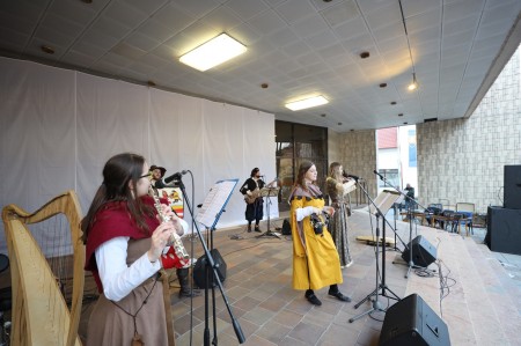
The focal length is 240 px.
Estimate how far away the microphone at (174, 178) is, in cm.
138.3
